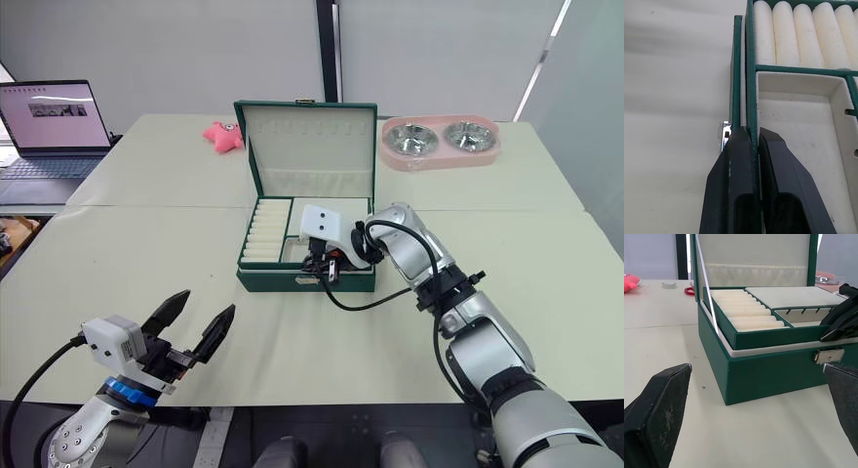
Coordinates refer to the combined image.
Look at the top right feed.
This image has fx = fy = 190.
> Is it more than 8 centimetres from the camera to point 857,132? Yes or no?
Yes.
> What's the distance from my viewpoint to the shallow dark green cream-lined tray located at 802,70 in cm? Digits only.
11.3
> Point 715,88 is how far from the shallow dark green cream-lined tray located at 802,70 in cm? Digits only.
9.5
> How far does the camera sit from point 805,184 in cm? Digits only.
6.3
